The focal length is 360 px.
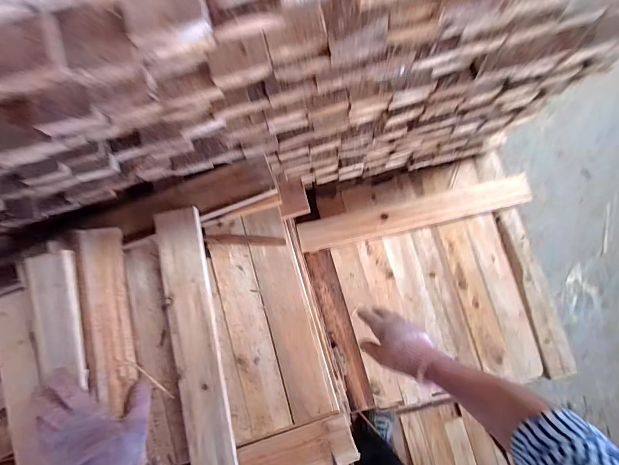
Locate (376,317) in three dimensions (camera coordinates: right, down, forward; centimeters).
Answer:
(11.3, 14.7, 62.1)

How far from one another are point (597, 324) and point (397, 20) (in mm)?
2459

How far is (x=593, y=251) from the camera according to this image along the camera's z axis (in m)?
2.185

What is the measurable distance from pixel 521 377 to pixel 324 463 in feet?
1.701

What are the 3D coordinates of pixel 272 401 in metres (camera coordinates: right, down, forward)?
(-0.057, 0.255, 0.534)

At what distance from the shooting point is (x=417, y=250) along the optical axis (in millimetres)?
825

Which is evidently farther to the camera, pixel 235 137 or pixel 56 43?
pixel 235 137

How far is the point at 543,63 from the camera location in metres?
0.459

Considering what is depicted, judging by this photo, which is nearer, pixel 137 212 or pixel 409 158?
pixel 137 212

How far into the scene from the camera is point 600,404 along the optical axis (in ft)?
6.698

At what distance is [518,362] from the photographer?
0.779 meters

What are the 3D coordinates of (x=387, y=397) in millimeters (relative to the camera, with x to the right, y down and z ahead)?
(169, 359, 779)

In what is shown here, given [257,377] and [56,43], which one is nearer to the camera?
[56,43]

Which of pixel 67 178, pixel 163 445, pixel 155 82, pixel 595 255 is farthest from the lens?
pixel 595 255

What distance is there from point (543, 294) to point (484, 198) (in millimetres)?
235

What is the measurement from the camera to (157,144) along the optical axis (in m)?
0.449

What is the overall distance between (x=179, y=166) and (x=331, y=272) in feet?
1.415

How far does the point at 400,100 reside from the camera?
465 mm

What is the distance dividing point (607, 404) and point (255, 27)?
267.5 cm

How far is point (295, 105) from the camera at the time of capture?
44.3 cm

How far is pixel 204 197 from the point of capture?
554 mm

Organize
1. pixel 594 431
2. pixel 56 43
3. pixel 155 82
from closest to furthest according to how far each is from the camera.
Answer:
pixel 56 43 < pixel 155 82 < pixel 594 431

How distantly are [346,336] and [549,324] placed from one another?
1.385 ft
